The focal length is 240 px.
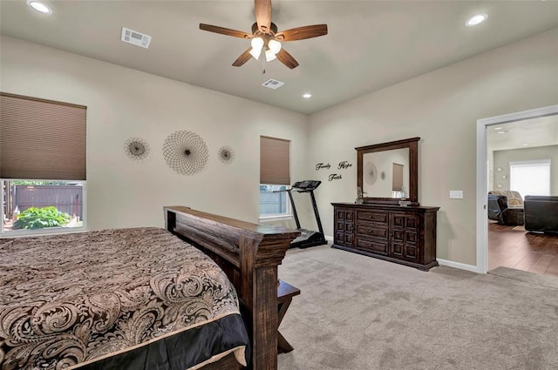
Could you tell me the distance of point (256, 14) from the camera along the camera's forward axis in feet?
7.43

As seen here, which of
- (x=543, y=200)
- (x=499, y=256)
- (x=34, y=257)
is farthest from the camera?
(x=543, y=200)

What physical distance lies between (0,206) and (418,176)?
19.6 ft

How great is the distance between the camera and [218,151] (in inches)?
184

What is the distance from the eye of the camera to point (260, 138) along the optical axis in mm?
5305

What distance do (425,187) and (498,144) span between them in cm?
769

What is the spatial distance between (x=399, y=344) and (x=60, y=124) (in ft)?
15.3

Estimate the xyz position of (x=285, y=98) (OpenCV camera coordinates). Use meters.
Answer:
(0.14, -1.80, 5.10)

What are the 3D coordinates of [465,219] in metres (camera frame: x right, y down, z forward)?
(2.78, 0.52, 3.64)

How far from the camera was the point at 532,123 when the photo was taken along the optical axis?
6191 mm

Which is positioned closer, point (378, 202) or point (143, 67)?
point (143, 67)

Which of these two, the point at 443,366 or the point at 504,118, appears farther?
the point at 504,118

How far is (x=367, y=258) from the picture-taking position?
4.25 m

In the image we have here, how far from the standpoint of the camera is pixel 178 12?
2635 mm

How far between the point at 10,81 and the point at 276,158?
4.23m

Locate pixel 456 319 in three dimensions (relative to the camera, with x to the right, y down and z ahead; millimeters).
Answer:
(1627, 1231, 2240)

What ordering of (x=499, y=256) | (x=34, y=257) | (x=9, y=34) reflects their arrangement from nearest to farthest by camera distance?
1. (x=34, y=257)
2. (x=9, y=34)
3. (x=499, y=256)

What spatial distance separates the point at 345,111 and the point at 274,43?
3221 mm

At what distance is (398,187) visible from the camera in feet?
14.6

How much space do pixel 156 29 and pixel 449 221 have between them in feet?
15.9

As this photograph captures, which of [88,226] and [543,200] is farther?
[543,200]

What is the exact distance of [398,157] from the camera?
4430 millimetres

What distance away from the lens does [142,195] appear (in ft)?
12.8
